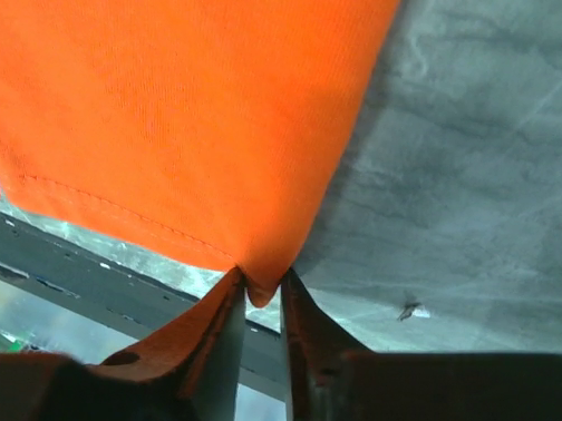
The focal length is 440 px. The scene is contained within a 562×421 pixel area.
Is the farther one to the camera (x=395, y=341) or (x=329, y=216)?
(x=395, y=341)

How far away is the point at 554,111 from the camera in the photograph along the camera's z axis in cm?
7.0

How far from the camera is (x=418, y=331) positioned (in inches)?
5.86

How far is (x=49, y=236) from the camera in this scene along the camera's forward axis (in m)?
0.211

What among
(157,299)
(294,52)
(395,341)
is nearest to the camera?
(294,52)

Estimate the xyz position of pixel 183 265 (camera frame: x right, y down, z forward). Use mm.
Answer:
(-40, 23, 178)

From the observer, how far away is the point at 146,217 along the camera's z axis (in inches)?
5.39

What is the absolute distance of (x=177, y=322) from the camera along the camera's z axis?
9.6cm

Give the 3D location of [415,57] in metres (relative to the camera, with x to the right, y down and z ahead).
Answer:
(0.022, -0.025, 0.072)

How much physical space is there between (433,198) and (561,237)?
0.089ft

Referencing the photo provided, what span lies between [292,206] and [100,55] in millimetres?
52

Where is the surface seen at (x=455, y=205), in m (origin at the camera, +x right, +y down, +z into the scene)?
(0.038, -0.001, 0.095)

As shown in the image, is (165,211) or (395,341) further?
(395,341)

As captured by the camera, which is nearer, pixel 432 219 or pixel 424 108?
pixel 424 108

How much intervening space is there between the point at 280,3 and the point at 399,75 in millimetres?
23

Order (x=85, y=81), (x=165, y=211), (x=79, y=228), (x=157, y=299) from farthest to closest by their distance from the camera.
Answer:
(x=157, y=299) > (x=79, y=228) > (x=165, y=211) > (x=85, y=81)

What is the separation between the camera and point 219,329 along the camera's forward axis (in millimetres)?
100

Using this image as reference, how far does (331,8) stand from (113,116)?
0.061 meters

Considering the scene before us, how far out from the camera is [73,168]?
126mm

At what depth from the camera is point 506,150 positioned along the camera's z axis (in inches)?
3.12

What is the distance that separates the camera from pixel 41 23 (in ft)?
0.284

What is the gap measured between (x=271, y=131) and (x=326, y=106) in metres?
0.014

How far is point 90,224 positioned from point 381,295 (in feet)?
0.327
